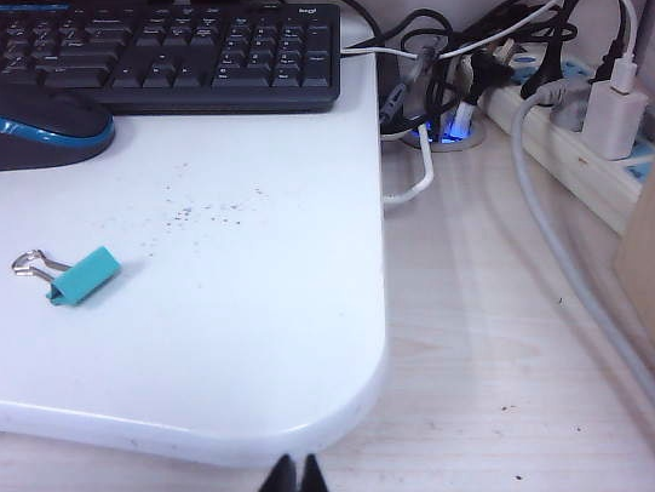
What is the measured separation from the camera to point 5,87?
1.038 feet

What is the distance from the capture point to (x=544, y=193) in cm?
38.6

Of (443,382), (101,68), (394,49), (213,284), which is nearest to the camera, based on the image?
(213,284)

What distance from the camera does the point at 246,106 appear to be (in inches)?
14.13

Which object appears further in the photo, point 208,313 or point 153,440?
point 208,313

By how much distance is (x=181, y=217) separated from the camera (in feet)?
0.91

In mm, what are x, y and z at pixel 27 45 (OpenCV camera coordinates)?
(-210, -140, 398)

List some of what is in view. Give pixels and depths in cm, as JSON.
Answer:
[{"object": "teal clip", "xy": [76, 274], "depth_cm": 22.7}, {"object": "power strip", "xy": [578, 142], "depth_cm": 37.9}]

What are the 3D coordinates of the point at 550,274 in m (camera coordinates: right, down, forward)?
(0.133, 0.017, 0.323)

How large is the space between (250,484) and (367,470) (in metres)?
0.05

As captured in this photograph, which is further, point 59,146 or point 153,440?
point 59,146

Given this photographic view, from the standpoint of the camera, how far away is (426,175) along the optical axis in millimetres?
353

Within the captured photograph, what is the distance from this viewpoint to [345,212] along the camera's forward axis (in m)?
0.28

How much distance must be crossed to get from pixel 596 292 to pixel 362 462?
170 millimetres

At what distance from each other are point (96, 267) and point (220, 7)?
0.955 feet

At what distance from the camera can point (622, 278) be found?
302 millimetres

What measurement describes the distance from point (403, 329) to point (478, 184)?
0.15 metres

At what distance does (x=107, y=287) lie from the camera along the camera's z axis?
238 millimetres
